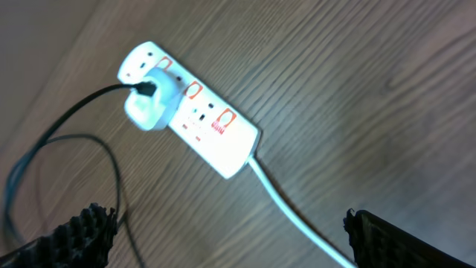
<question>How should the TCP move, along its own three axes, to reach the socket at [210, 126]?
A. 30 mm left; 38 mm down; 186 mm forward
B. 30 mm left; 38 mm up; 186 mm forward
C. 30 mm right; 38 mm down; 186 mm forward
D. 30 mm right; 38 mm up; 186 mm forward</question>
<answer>A</answer>
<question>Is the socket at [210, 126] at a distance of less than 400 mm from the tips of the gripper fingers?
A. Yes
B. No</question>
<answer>A</answer>
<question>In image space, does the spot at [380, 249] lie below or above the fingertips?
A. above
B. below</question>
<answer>B</answer>
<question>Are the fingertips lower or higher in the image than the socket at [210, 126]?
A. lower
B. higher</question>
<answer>A</answer>
